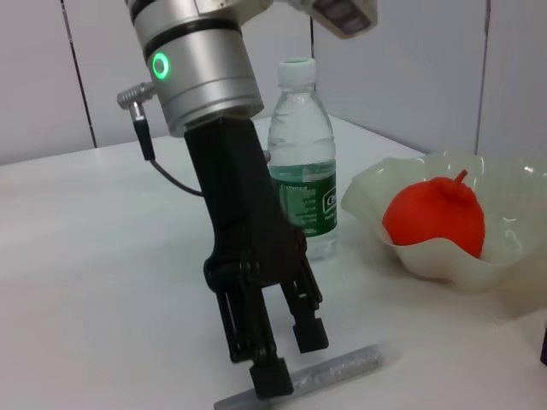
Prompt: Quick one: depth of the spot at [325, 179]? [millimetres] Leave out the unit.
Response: 441

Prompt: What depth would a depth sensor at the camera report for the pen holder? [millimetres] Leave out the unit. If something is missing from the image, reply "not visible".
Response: not visible

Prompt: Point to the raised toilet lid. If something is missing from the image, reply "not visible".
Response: not visible

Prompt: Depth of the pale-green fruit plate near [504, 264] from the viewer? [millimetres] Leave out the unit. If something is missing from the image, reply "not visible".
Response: 357

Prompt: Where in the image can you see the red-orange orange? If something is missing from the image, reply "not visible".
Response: [433, 215]

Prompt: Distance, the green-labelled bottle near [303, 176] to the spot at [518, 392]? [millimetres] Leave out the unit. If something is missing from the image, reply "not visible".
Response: 221

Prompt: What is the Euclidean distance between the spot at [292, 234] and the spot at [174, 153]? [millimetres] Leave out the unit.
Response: 545

